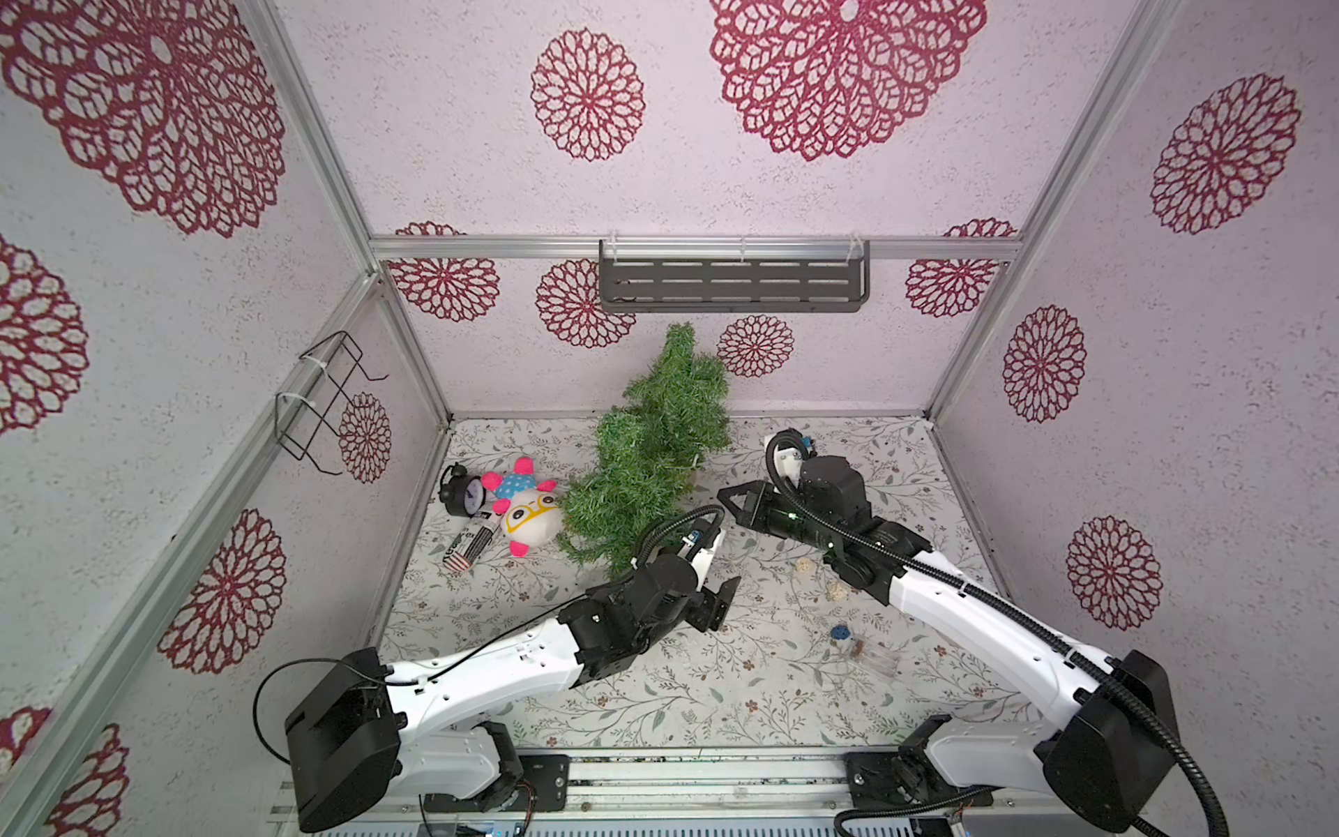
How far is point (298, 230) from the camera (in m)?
0.792
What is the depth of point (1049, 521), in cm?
92.3
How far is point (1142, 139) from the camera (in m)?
0.731
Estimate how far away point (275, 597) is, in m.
0.751
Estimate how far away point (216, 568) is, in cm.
65.0
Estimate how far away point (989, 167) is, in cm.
86.2
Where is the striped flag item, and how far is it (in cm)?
(463, 554), 96.5 cm
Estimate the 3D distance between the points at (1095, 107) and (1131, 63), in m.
0.057
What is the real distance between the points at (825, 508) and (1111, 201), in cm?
69.1
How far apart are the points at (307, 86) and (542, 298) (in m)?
0.453
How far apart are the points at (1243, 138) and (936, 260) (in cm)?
41.9
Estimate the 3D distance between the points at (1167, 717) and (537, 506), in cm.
86.6
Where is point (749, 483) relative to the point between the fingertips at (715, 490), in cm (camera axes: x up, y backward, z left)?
1.3, 5.0, -4.2
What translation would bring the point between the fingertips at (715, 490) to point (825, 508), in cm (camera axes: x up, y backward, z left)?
-1.1, 16.8, -11.1
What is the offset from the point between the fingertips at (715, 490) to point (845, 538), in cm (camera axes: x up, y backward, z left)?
-4.6, 16.9, -13.3
